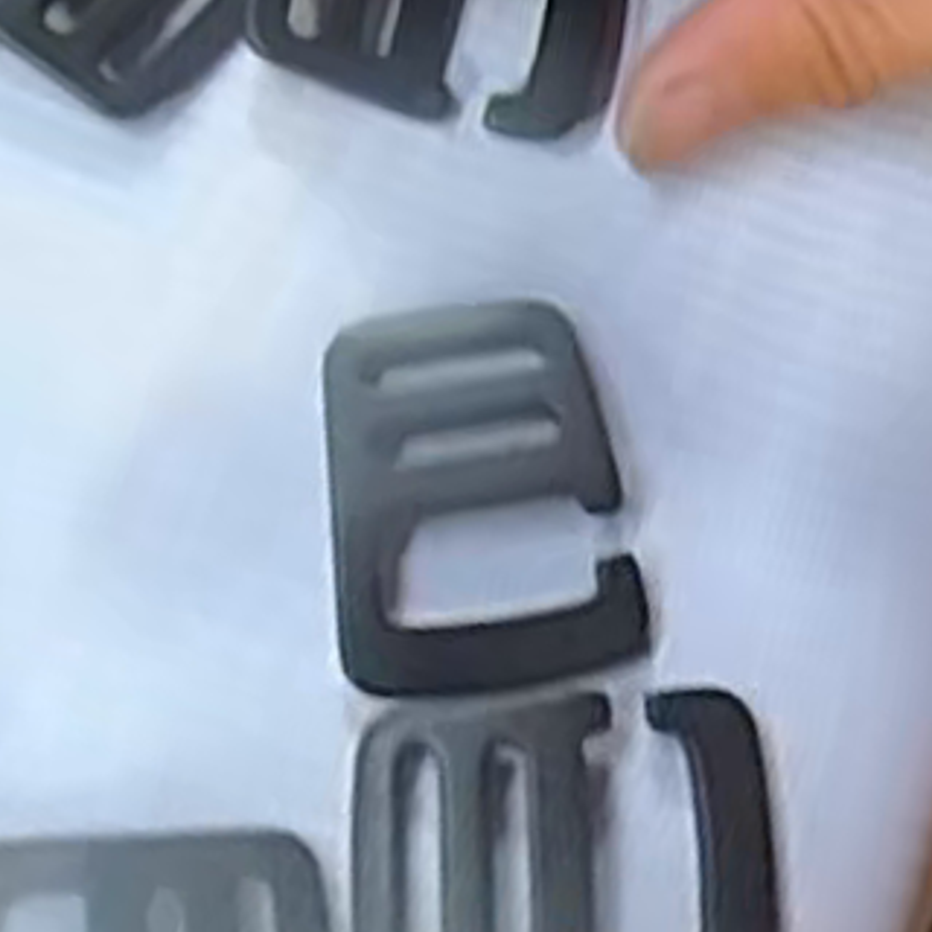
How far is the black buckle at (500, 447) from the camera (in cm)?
21.7
